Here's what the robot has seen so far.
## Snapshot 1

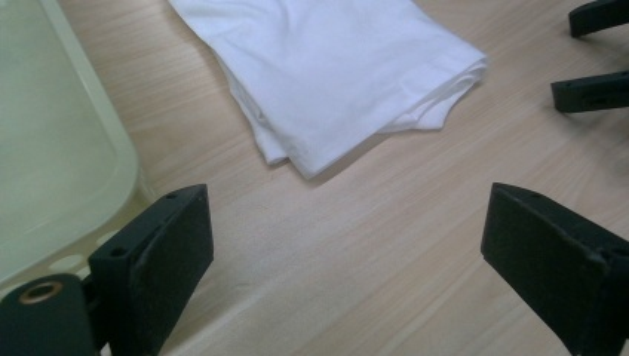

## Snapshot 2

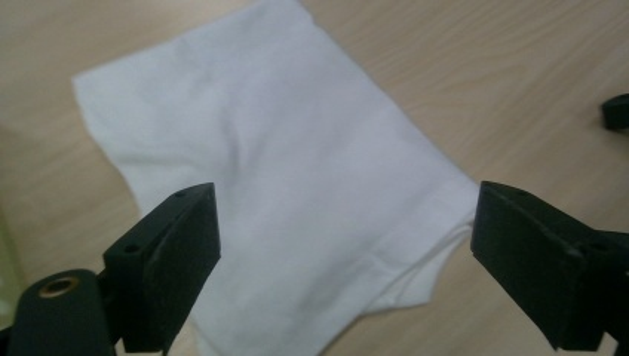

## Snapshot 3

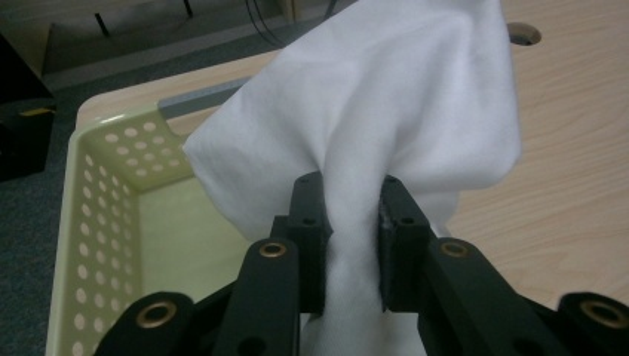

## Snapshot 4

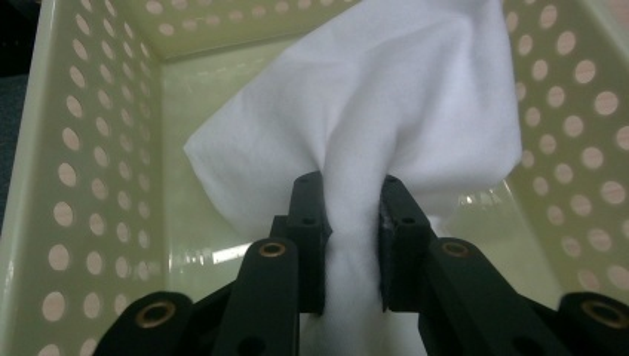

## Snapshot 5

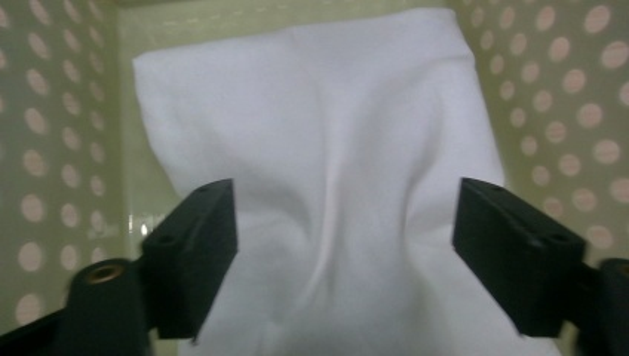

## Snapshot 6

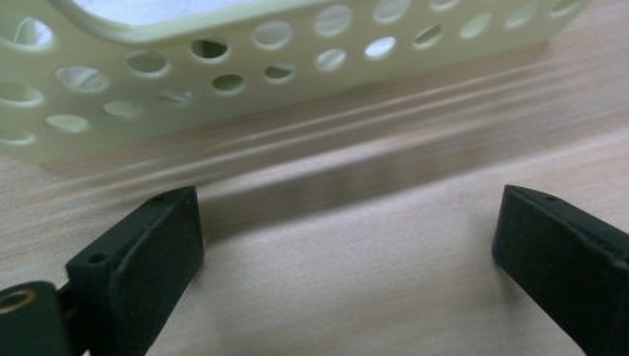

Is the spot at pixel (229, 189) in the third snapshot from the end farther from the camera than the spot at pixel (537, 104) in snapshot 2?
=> no
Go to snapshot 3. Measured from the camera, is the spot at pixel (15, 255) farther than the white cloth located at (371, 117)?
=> yes
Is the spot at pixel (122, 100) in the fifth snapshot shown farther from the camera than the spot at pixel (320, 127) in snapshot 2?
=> no
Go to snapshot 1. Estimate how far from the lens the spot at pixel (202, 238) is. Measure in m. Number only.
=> 0.090
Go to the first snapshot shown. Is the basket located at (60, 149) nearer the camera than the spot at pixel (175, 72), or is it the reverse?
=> basket located at (60, 149)
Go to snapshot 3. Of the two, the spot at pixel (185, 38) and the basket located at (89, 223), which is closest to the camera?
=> basket located at (89, 223)
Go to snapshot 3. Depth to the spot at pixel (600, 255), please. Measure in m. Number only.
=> 0.256
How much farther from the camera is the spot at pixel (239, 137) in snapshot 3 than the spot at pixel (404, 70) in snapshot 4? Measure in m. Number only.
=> 0.020
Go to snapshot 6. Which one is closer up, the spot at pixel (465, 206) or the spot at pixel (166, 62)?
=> spot at pixel (166, 62)
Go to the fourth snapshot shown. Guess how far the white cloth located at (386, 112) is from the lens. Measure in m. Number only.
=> 0.102
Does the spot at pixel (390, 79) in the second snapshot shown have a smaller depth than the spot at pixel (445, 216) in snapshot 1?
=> no
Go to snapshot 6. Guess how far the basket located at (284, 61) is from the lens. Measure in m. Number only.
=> 0.087
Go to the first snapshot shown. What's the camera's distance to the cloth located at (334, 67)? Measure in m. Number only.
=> 0.221
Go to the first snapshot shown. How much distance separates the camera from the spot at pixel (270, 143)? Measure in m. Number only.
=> 0.192
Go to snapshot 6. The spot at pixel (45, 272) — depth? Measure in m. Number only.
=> 0.100
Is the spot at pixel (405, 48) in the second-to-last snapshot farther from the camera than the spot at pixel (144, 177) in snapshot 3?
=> no
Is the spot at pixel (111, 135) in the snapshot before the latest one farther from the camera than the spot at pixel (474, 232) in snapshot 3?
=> no
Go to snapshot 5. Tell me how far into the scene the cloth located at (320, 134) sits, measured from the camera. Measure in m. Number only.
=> 0.141
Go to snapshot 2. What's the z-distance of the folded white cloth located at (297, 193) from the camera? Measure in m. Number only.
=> 0.199
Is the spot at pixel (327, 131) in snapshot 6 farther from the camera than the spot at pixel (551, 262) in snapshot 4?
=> no
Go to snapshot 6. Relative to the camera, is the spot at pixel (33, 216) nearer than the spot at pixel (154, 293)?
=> no
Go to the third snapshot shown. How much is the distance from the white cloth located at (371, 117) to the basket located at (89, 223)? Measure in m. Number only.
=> 0.218
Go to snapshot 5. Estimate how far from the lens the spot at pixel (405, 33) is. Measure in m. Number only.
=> 0.167
